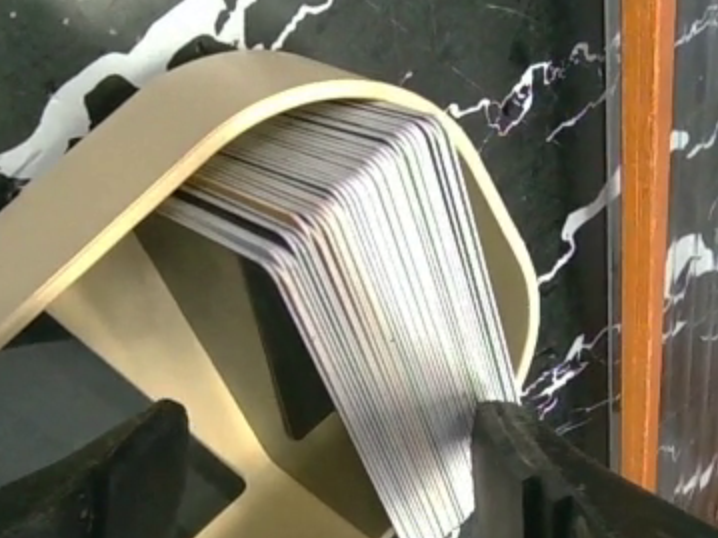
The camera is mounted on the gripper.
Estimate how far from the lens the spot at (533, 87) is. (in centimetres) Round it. About 20 centimetres
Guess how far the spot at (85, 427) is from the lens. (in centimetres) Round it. About 17 centimetres
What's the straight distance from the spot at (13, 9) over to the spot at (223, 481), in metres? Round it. About 0.11 metres
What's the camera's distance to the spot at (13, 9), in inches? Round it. About 5 inches
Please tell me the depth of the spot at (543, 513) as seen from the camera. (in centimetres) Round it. About 9 centimetres
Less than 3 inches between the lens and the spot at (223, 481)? No
